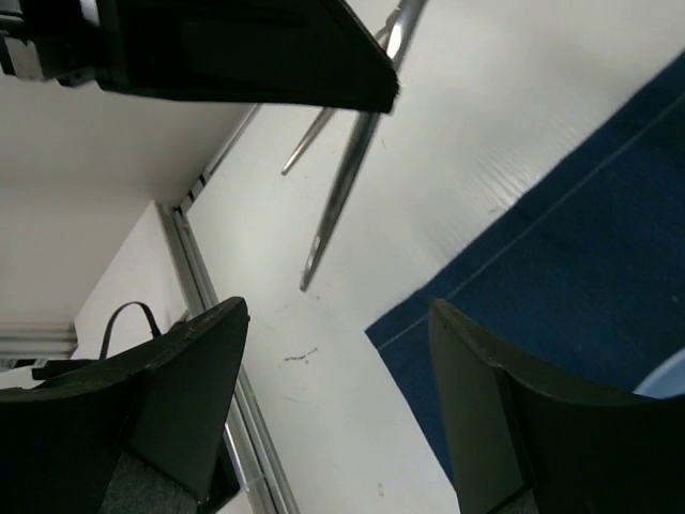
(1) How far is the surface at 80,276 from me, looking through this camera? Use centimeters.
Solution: It's 62.5 centimeters away.
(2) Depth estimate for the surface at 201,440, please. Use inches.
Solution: The surface at 201,440 sits about 4.2 inches away.
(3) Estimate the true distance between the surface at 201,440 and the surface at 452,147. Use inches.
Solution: Approximately 10.6 inches.
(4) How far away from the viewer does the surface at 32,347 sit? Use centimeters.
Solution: Approximately 63.0 centimeters.
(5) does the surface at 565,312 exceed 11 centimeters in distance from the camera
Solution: yep
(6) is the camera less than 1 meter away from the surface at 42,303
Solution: yep
